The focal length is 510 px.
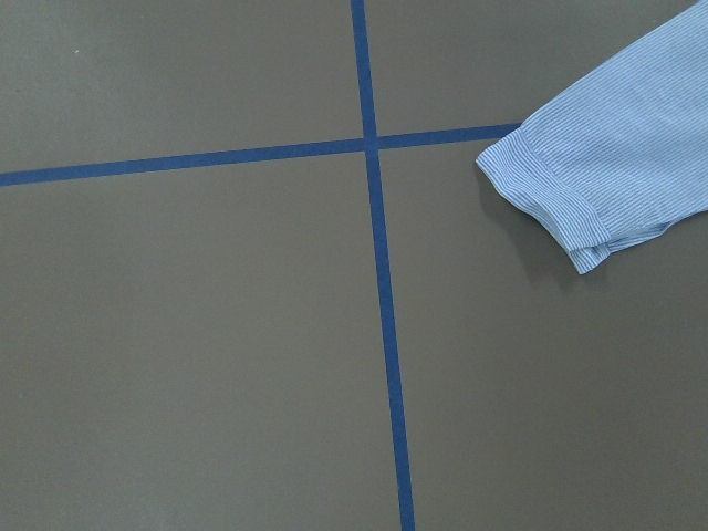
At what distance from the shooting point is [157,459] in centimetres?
37.7

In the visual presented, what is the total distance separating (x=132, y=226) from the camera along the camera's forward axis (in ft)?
1.264

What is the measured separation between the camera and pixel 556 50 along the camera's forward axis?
1.273ft

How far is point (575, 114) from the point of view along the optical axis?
0.383 m

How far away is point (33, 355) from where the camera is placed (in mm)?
382

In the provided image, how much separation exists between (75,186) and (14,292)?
0.092 meters

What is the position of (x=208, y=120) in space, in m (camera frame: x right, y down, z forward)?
(-0.110, -0.112, 0.389)

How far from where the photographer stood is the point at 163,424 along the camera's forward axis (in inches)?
14.89

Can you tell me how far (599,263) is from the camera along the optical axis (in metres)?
0.380

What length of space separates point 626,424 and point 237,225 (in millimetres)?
321

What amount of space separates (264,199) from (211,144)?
5.8 cm

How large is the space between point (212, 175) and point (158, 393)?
0.167 meters

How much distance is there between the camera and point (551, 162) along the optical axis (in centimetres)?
38.0

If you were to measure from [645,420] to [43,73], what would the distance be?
20.45 inches

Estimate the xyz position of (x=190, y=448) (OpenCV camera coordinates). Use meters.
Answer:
(-0.120, 0.132, 0.377)

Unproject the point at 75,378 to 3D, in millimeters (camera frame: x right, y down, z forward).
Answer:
(-207, 82, 381)

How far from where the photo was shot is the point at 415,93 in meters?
0.388

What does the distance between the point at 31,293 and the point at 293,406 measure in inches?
8.42
